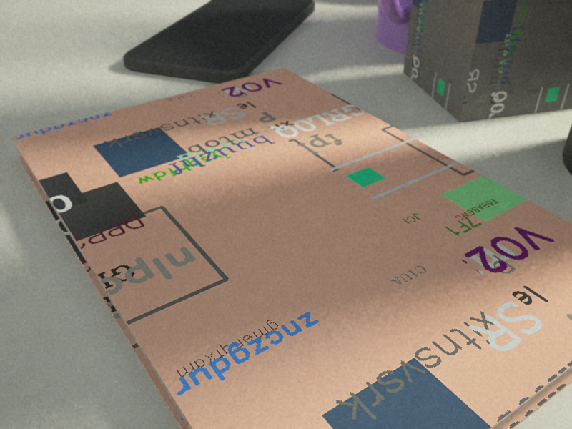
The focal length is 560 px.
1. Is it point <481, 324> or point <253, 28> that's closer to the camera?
point <481, 324>
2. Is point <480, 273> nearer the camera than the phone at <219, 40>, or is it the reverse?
point <480, 273>
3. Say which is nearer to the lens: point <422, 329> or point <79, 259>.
point <422, 329>
